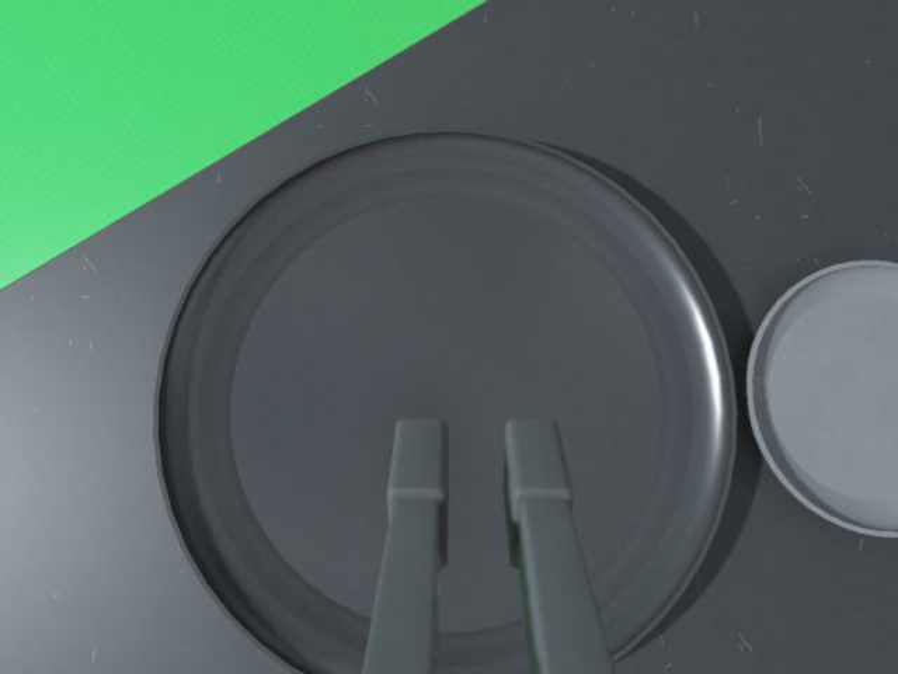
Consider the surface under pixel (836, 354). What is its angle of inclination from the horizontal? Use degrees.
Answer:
Approx. 0 deg
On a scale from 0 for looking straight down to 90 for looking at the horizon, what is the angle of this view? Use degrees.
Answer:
Approx. 8 deg
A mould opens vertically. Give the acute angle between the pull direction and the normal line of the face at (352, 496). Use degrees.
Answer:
Approx. 0 deg
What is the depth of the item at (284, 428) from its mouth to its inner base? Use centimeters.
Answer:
Approx. 1.6 cm
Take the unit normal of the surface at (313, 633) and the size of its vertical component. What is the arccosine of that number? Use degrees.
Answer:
Approx. 23 deg
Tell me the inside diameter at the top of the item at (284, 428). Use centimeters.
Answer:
Approx. 27.1 cm
